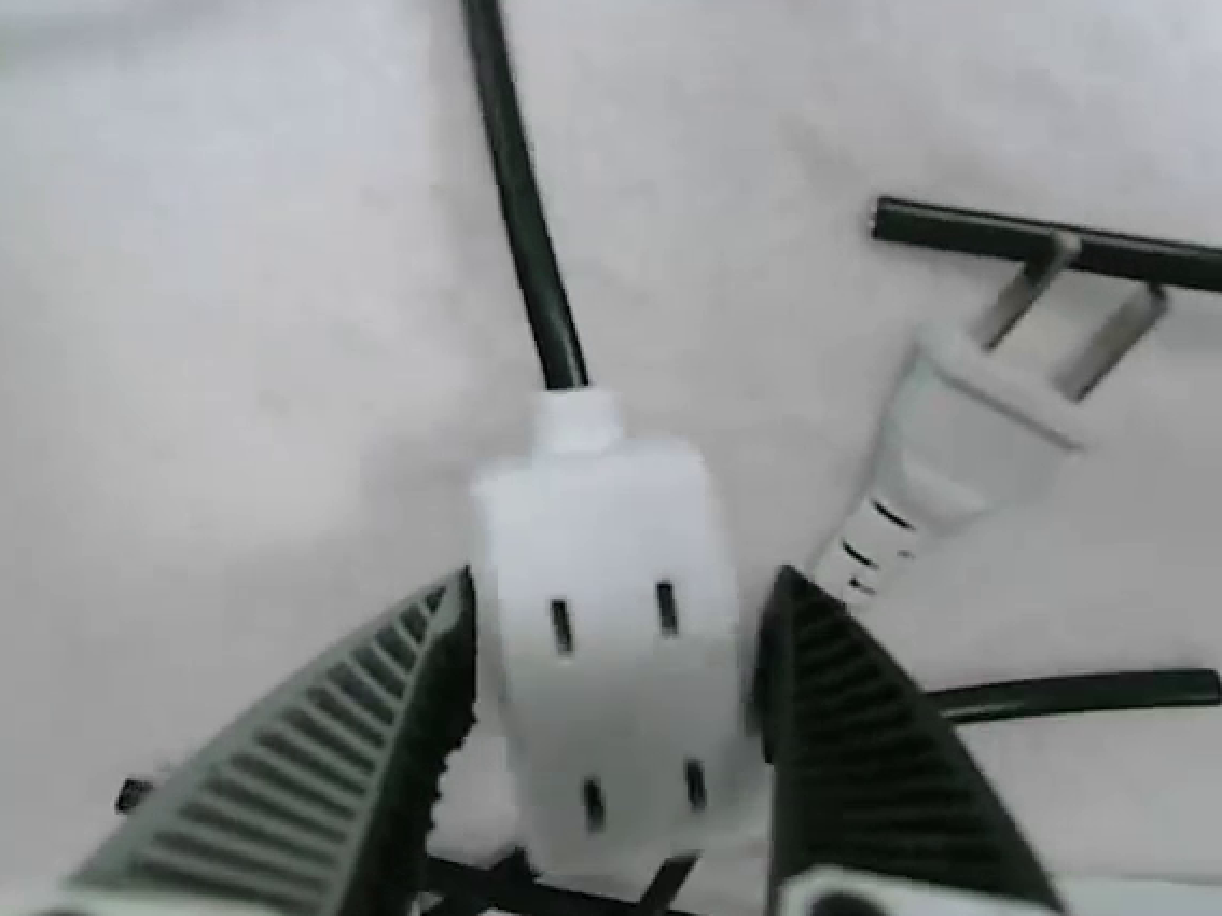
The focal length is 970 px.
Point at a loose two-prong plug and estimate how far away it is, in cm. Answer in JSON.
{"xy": [964, 429], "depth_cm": 13.3}
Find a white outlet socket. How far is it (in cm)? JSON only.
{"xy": [600, 546], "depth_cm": 11.3}
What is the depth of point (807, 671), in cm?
10.7
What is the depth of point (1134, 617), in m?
0.14
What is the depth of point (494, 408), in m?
0.14
